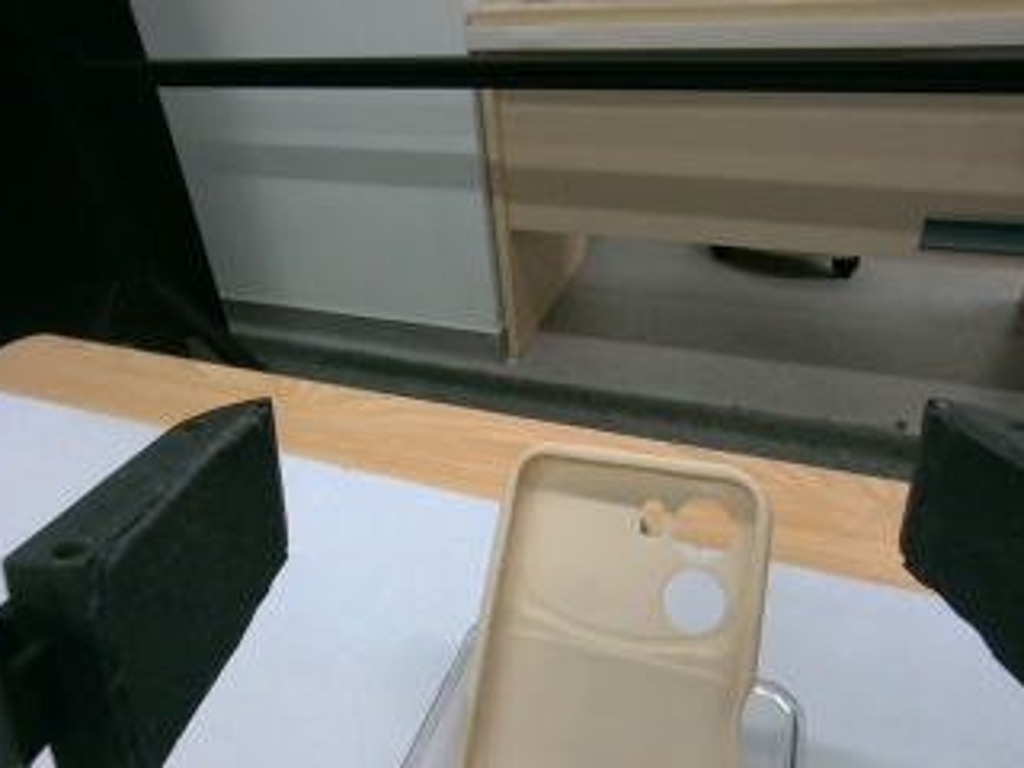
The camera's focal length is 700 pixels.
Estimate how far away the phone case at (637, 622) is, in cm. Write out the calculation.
True span ≈ 8.1 cm
Edges: (485, 603), (758, 637)
Apparent span = sqrt((758 - 485)^2 + (637 - 603)^2) = 275 px
Distance = focal length * true span / apparent span = 700 * 8.1 / 275 = 20.6 cm
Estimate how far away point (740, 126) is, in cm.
118.7
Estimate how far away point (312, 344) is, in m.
1.767
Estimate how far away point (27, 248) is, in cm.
133.4
